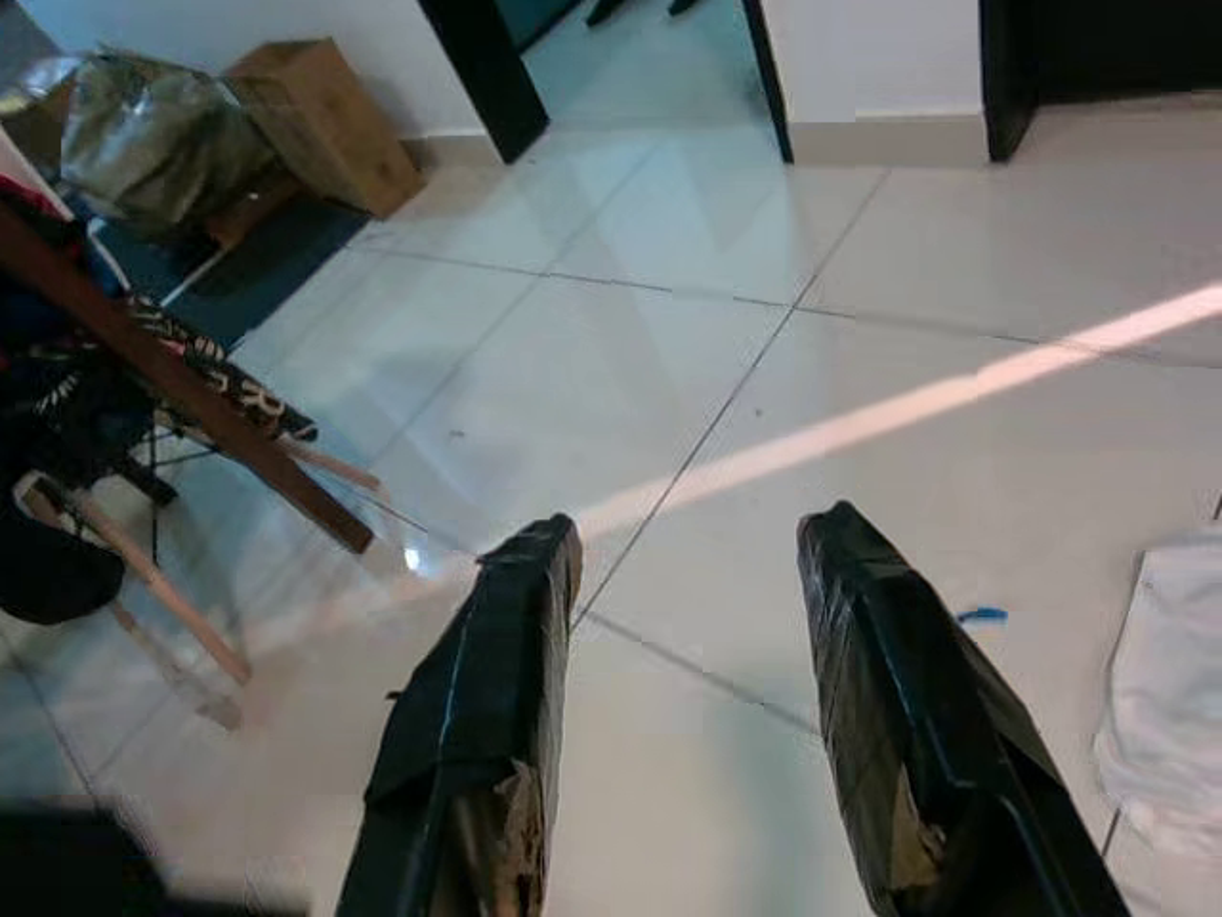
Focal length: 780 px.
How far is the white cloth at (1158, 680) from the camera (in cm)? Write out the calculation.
Real size ≈ 27.3 cm
Endpoints: (1158, 547), (1158, 847)
Apparent size = 847 - 547 = 300 px
Depth = focal length · real size / apparent size = 780 · 27.3 / 300 = 71.0 cm
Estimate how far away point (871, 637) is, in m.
0.075
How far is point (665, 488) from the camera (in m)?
1.044
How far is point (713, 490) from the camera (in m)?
1.011
